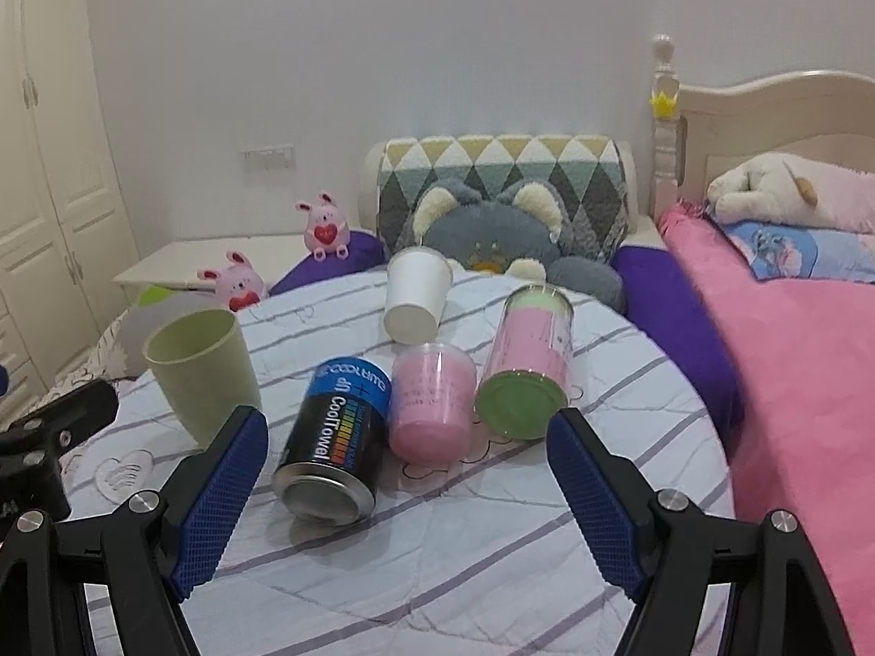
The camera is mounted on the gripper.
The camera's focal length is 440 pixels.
[request] Advising a photographer using on-camera flash on two matching objects: which risks being underexposed, the white paper cup at (418, 273) or the pink cup at (434, 376)?
[reply] the white paper cup
[request] From which side should air be blown at the green cup at (198, 357) to move it toward the photo's middle, right or left?
[reply] left
[request] A person facing the same way as the camera: which side of the white paper cup at (418, 273) is the green cup at (198, 357) on for them, right or left?
[reply] left
[request] Does reaching the white paper cup at (418, 273) with the camera take a longer move than reaching the pink cup at (434, 376)?
[reply] yes
